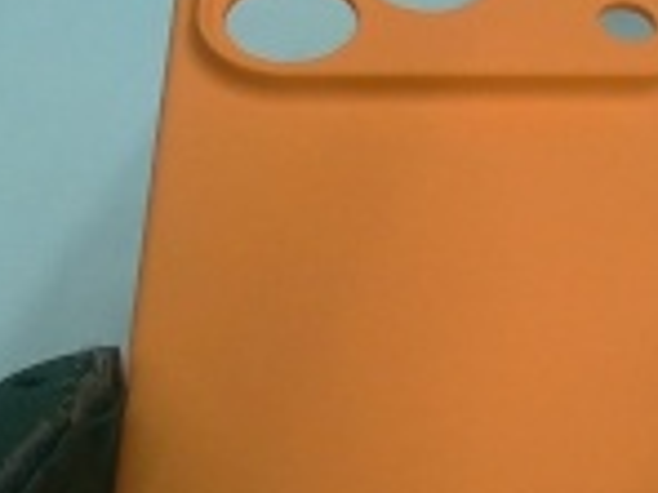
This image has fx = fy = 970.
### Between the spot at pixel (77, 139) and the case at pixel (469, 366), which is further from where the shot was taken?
the spot at pixel (77, 139)

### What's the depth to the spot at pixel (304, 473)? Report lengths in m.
0.08 meters

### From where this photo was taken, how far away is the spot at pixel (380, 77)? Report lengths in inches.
4 inches

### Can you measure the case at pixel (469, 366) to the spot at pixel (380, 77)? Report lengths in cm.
4 centimeters

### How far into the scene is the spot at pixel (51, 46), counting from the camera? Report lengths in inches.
10 inches

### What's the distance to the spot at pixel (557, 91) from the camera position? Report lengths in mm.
106 millimeters

